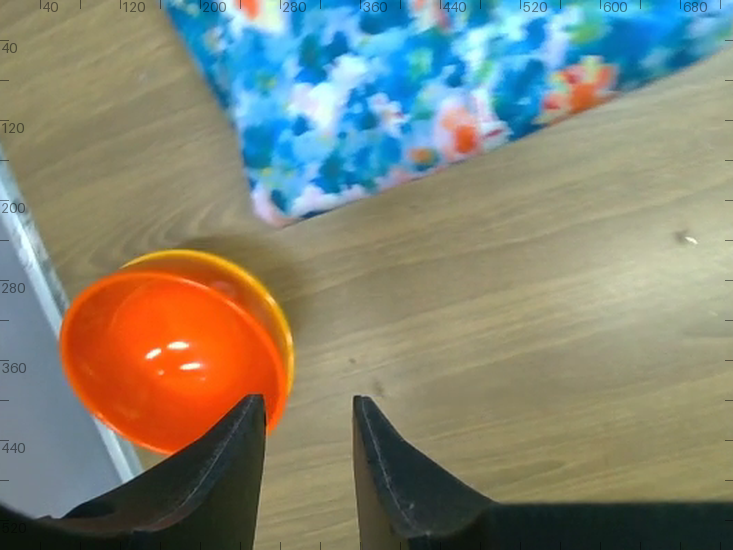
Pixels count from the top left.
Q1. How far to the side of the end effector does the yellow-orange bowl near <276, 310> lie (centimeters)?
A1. Left: 2.1 cm.

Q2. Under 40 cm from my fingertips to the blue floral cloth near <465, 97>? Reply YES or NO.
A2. YES.

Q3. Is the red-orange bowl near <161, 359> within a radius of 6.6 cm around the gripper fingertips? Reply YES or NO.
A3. NO.

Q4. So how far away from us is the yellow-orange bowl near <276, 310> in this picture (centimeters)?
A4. 27.7 cm.

